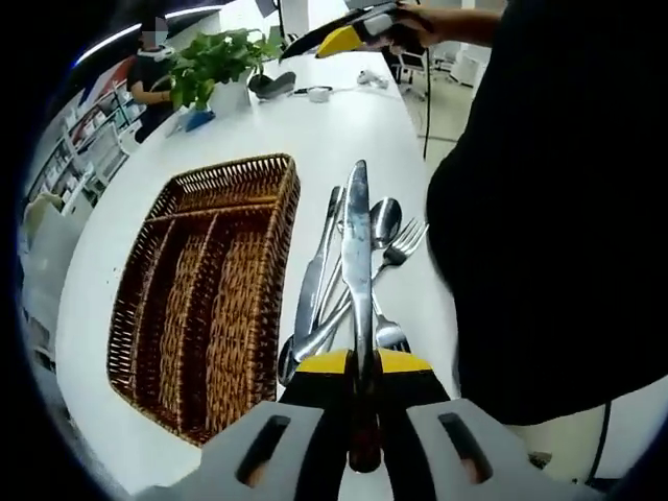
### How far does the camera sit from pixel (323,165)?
259 mm

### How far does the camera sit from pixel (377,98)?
376 mm

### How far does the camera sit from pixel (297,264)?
192 mm

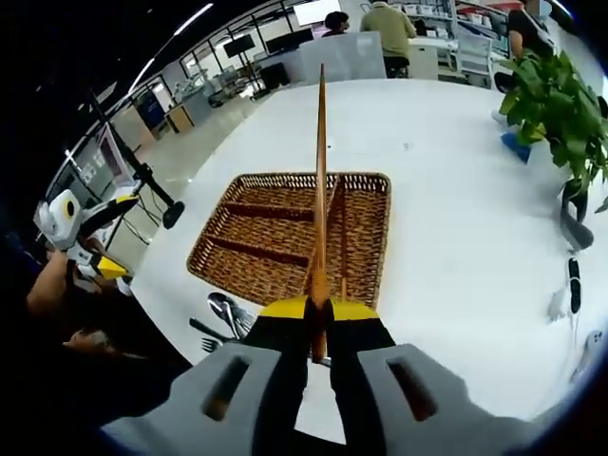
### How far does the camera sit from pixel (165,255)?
443 mm

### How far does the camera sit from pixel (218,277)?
352 mm

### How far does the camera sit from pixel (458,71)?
1433 mm

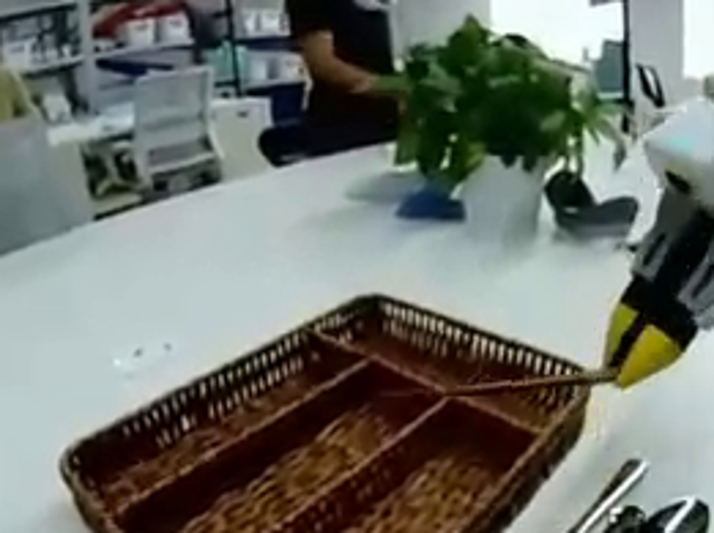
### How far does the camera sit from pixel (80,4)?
4310 mm

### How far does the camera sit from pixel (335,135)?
1593 mm

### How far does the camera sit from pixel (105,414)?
490 mm

